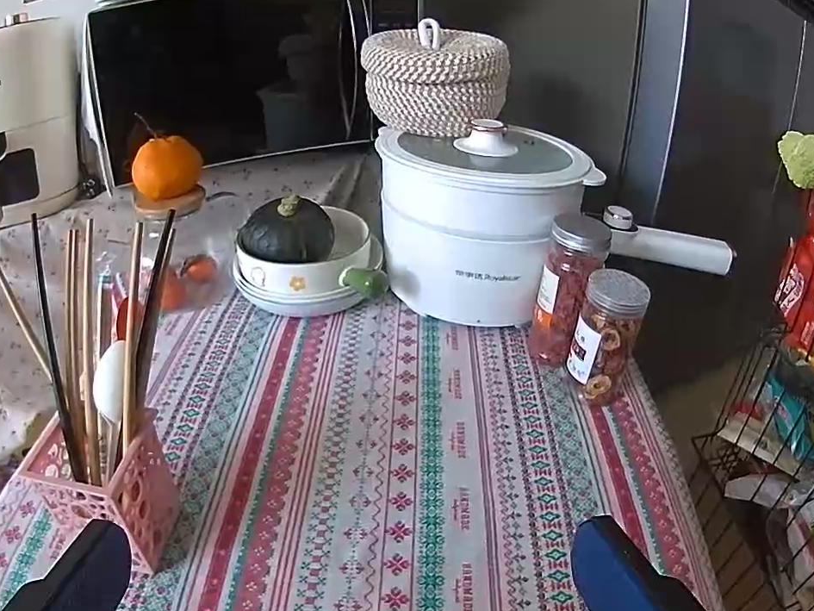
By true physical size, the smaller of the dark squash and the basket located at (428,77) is the dark squash.
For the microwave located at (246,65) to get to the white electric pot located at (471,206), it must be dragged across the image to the right.
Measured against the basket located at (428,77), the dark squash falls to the left in the image.
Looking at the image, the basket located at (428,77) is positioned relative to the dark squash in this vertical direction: up.
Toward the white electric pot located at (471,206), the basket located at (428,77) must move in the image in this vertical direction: down.
